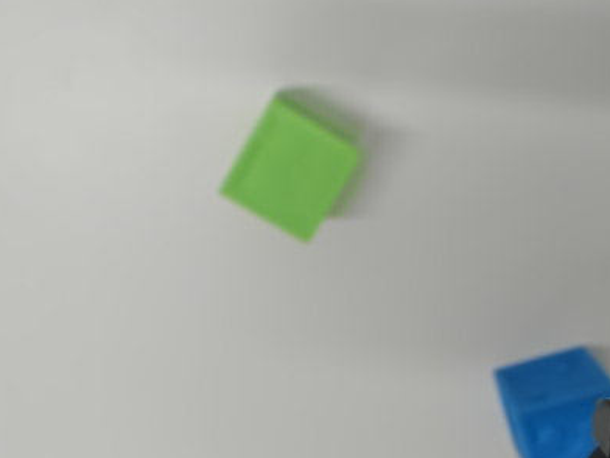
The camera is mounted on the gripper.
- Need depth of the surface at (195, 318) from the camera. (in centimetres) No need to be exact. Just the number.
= 47
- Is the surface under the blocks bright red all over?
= No, it's pale grey.
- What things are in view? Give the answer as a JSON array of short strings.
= ["green block", "blue block", "pale grey surface", "dark object at the right edge, probably part of the gripper"]
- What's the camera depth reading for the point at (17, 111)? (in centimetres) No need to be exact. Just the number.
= 44
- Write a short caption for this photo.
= Two coloured blocks on a plain surface
